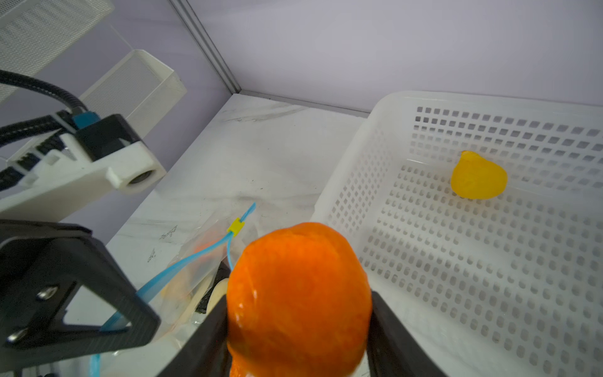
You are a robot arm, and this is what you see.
### From the camera's view, is my hand to the right of the white perforated plastic basket at 355,182?
1) Yes
2) No
2

### Could you work out how the white perforated plastic basket at 355,182 must move to reach the round orange toy tangerine at 298,293, in terms of the camera's left/right, up/down and forward/back?
1) 0.077 metres to the left; 0.036 metres down; 0.211 metres back
2) 0.077 metres to the right; 0.036 metres up; 0.211 metres back
3) 0.077 metres to the right; 0.036 metres down; 0.211 metres back
4) 0.077 metres to the left; 0.036 metres up; 0.211 metres back
1

